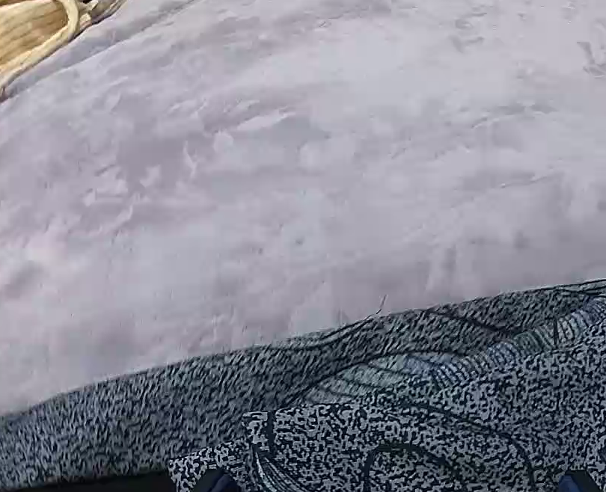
nearest to cam (the pants @ (407,440)|the lilac bed @ (354,140)) - the pants
the surface at (262,176) distance from lens - 23 centimetres
the surface at (50,311) z-depth - 20 centimetres
measured depth of the surface at (551,73) - 27 centimetres
farther from camera (the surface at (456,434) vs the surface at (197,51)) - the surface at (197,51)
